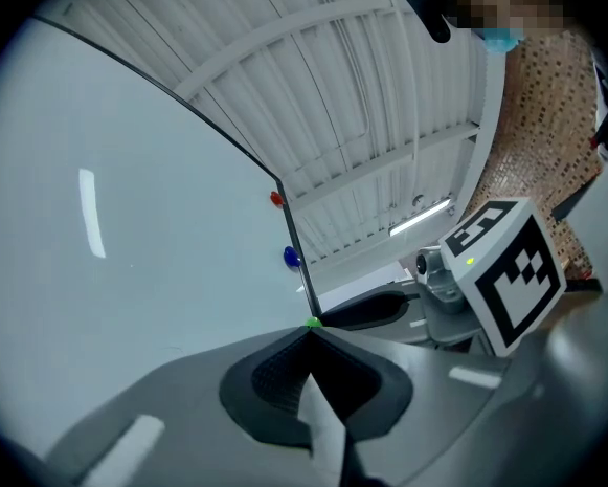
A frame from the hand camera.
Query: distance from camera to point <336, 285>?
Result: 128.8 in
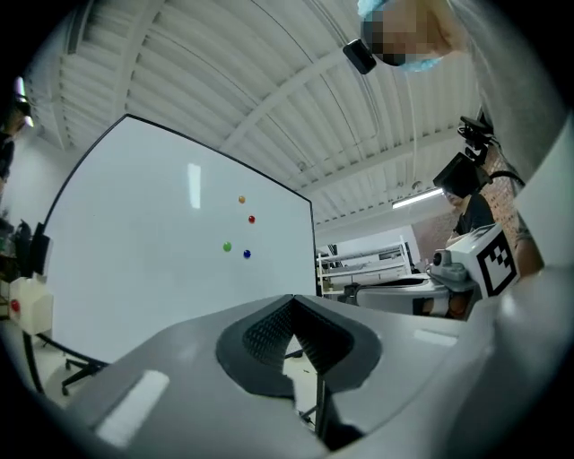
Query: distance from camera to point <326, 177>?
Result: 89.1 in
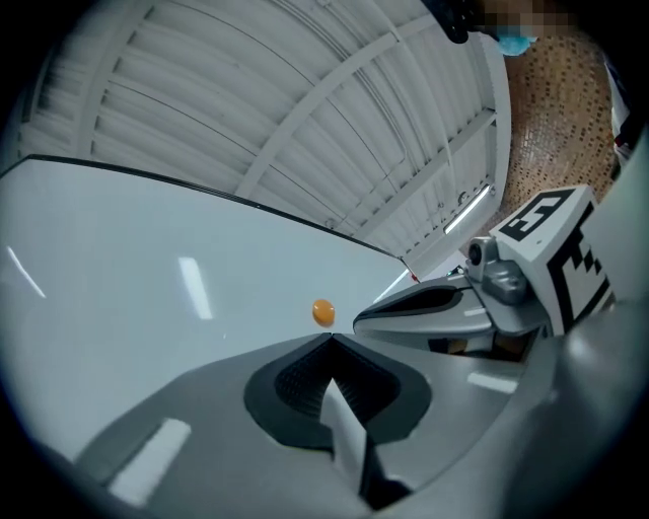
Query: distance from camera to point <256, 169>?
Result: 40.6 in
